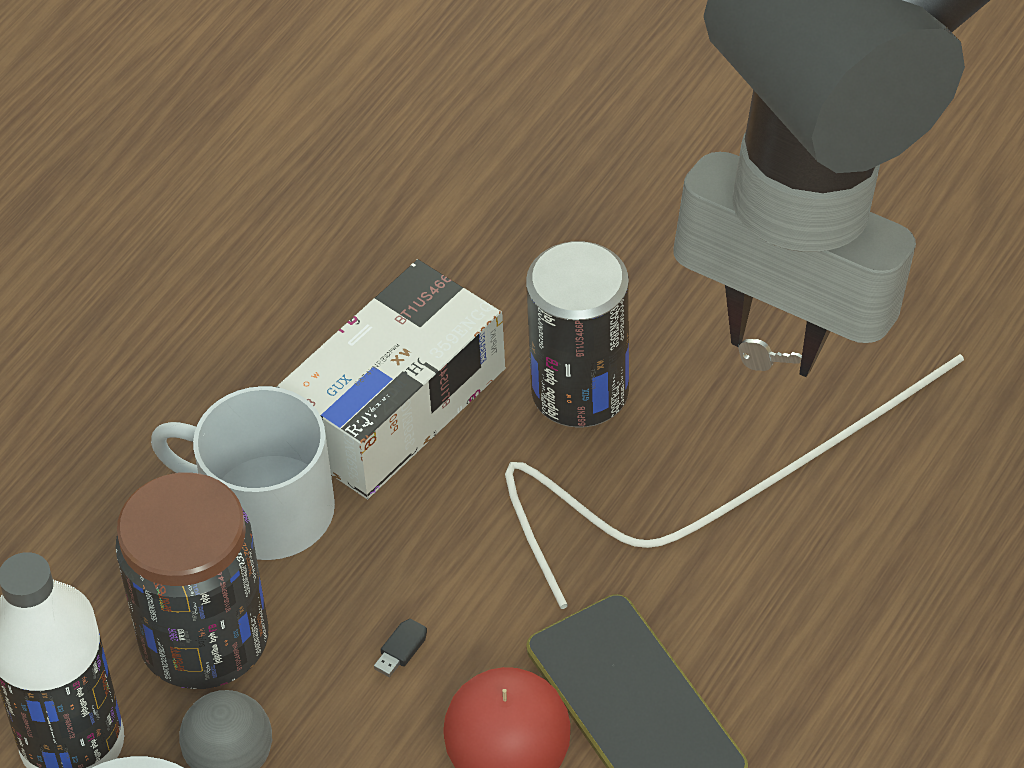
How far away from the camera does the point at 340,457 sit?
6.402 ft

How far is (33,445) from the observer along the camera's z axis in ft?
6.573

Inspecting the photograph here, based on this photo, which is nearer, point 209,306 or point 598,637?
point 598,637

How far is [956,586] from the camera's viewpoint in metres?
1.908

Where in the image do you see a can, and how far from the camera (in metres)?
[578, 333], 1.914 metres

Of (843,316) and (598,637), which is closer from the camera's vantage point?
(843,316)

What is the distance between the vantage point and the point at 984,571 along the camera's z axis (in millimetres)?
1914

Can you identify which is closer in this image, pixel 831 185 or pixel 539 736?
pixel 831 185

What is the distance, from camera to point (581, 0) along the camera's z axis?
2247 mm

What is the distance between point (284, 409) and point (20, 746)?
0.282 metres

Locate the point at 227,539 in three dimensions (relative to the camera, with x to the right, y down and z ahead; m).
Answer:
(-0.171, 0.094, 1.792)

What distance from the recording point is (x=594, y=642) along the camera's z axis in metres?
1.881

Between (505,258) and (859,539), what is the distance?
33.7 centimetres

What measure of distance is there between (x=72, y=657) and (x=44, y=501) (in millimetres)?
250

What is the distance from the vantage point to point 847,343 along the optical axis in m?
2.034

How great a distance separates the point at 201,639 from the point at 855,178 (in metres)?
0.549

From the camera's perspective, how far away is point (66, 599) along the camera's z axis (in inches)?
68.60

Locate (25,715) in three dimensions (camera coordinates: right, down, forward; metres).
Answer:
(-0.291, 0.198, 1.781)

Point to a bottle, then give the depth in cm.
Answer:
[54,670], 174.1 cm
